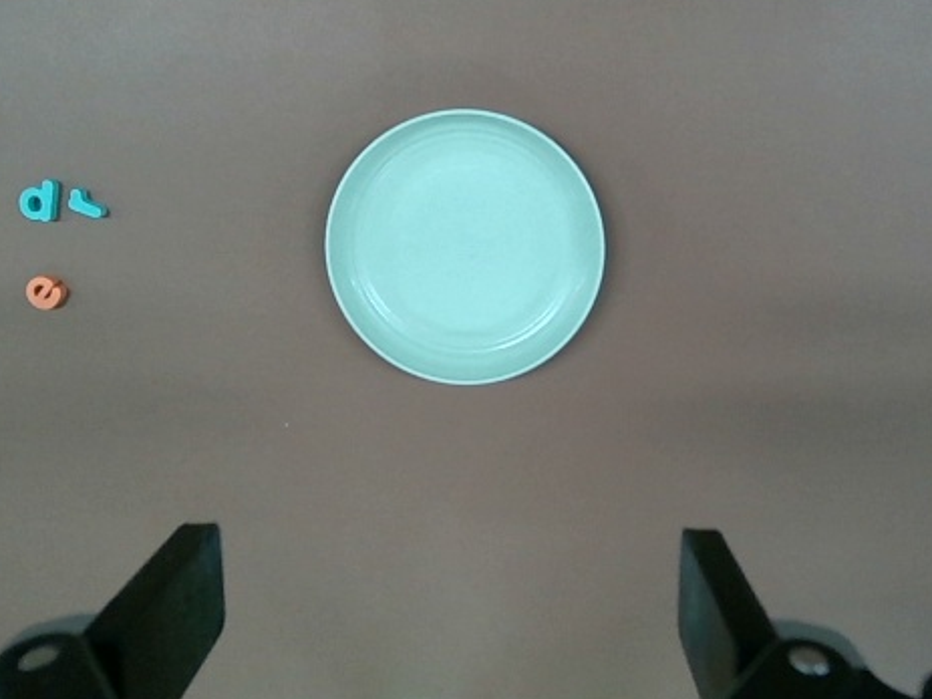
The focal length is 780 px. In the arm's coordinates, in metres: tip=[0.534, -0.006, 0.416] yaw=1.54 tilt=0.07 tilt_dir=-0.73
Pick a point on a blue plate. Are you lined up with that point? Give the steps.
Blue plate: pixel (461, 224)
Spot straight below the gripper: (514, 250)
Offset right in the image: about -0.038 m
Offset up in the image: about 0.019 m
Image right, in the arm's axes = (cos(yaw), sin(yaw)) = (cos(1.54), sin(1.54)) = (0.031, 1.000)
Image up, in the arm's axes = (-sin(yaw), cos(yaw)) = (-1.000, 0.031)
Move = offset right * image right + offset up * image up = -0.038 * (0.031, 1.000) + 0.019 * (-1.000, 0.031) = (-0.020, -0.037) m
Target = tip + move = (0.534, -0.006) + (-0.020, -0.037) = (0.514, -0.043) m
Distance to move = sqrt((-0.020)^2 + (-0.037)^2) = 0.042 m
Lined up (within 0.02 m)? 0.042 >= 0.02, so no
